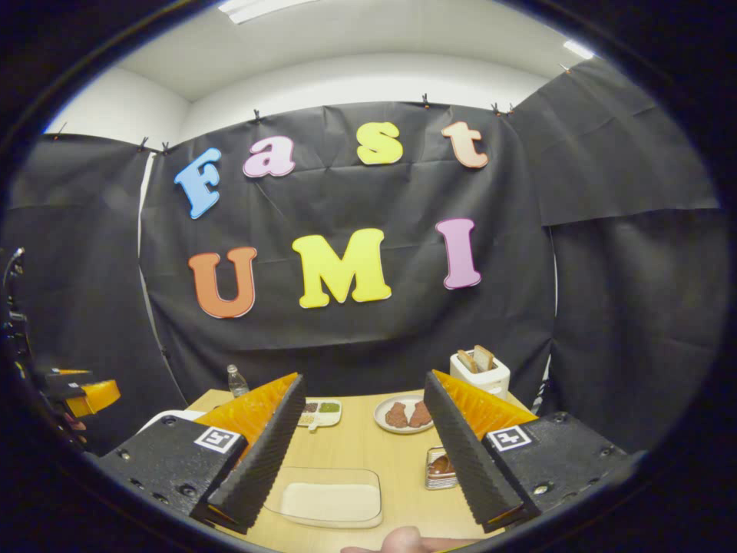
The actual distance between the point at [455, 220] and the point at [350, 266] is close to 0.473m.
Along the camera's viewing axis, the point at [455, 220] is 0.933m out.
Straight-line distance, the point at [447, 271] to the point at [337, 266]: 0.423m.
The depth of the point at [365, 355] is 0.903m.
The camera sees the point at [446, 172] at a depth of 0.944m.
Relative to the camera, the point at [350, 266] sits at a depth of 0.933m.
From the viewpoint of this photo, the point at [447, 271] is 0.923m away.
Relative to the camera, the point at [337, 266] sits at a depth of 0.930m.
